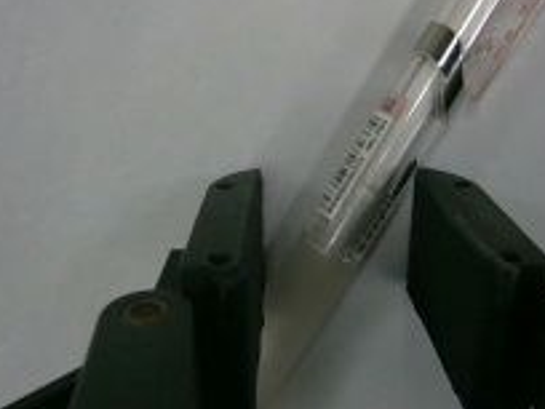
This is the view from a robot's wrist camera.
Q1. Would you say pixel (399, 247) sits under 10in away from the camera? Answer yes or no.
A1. Yes.

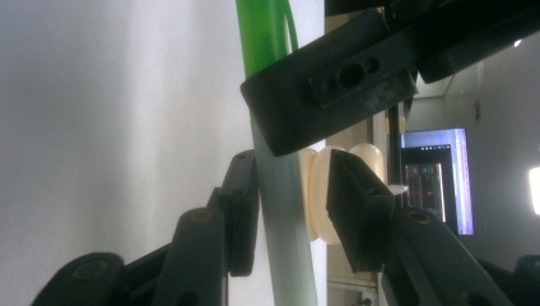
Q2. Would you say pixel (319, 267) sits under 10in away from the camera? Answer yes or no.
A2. No.

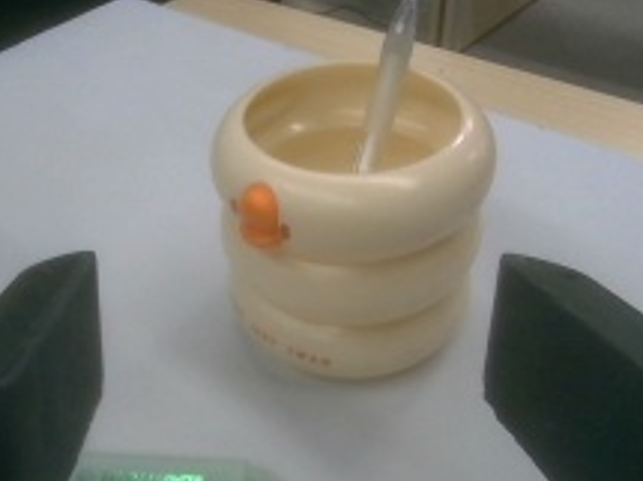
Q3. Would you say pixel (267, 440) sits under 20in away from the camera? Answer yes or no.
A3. Yes.

